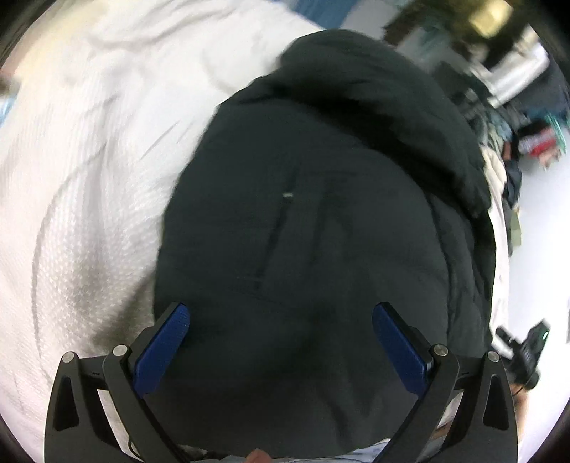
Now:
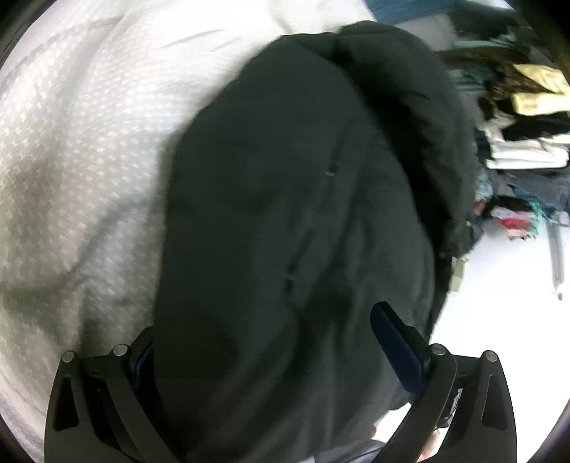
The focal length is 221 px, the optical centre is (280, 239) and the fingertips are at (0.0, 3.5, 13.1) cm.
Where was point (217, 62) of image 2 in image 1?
[183, 149]
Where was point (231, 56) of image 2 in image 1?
[192, 139]
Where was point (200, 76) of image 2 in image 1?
[175, 166]
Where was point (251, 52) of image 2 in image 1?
[205, 129]
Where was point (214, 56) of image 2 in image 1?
[180, 145]
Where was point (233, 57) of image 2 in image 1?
[194, 139]
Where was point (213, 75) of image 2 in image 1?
[184, 160]
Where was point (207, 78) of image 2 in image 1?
[180, 166]
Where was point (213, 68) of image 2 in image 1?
[182, 156]
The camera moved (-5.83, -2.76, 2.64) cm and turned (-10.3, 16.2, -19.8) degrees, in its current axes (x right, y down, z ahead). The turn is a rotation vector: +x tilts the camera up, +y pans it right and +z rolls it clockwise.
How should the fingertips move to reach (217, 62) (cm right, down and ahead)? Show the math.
In image 1: (183, 149)
Lens distortion: large, but it mostly cancels out here
Without the rotation = (183, 149) rotated by (10.3, -16.2, 19.8) degrees = (137, 26)
Parallax in x = 137 − 217 = -80 px
Pixels from centre = 137 − 280 = -143 px
Depth = (focal length × move right − pixels from centre × move ahead) / parallax = (221 × (-5.83) − (-143) × 2.64) / (-80) = (-1288.43 − (-377.52)) / (-80) = -910.91 / (-80) = 11.4 cm
Right of the camera ≈ -4.5 cm
Down from the camera ≈ -12.7 cm
Offset = (right, down, depth) − fingertips = (-4.5, -12.7, 11.4) − (0.0, 3.5, 13.1) = (-4.5, -16.2, -1.7) cm
Between the fingers? no
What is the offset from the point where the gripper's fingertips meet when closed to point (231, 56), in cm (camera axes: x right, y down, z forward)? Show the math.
In image 1: (192, 139)
Lens distortion: large, but it mostly cancels out here
Without the rotation = (192, 139) rotated by (10.3, -16.2, 19.8) degrees = (154, 20)
Parallax in x = 154 − 231 = -77 px
Pixels from centre = 154 − 280 = -126 px
Depth = (focal length × move right − pixels from centre × move ahead) / parallax = (221 × (-5.83) − (-126) × 2.64) / (-77) = (-1288.43 − (-332.64)) / (-77) = -955.79 / (-77) = 12.4 cm
Right of the camera ≈ -3.8 cm
Down from the camera ≈ -14.3 cm
Offset = (right, down, depth) − fingertips = (-3.8, -14.3, 12.4) − (0.0, 3.5, 13.1) = (-3.8, -17.8, -0.7) cm
Between the fingers? no
